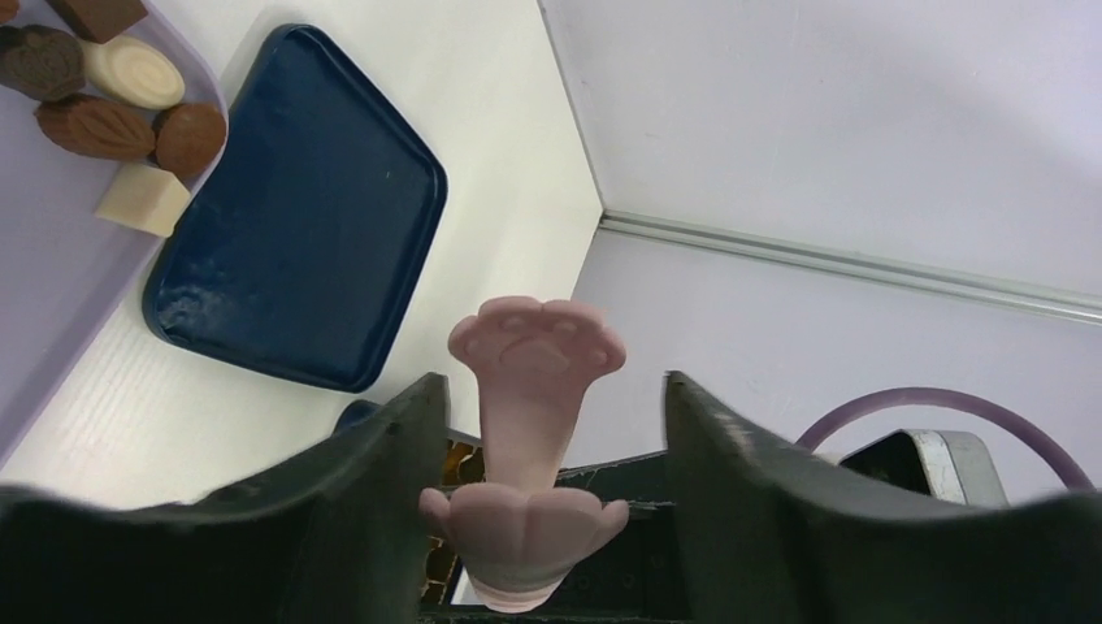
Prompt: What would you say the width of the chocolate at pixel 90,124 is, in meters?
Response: 0.023

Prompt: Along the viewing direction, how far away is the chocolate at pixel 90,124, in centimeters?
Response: 21.2

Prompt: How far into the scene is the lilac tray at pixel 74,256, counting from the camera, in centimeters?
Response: 22.9

